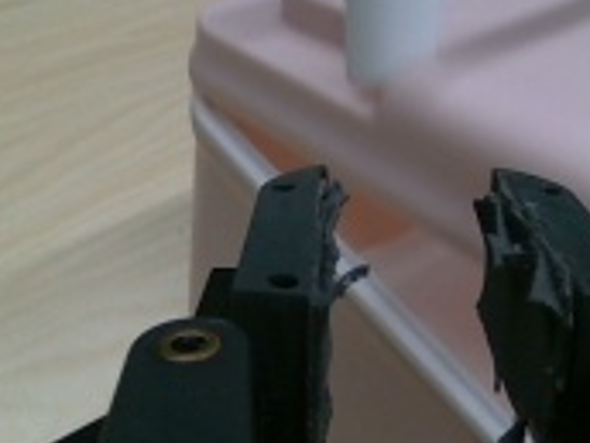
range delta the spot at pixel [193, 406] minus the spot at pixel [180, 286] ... -0.259 m
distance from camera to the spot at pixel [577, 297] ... 0.072 m
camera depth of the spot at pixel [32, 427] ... 0.271 m
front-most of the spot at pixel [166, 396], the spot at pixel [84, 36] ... the spot at pixel [166, 396]
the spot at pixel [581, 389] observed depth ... 0.074 m
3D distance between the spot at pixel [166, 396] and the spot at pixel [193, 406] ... 0.003 m
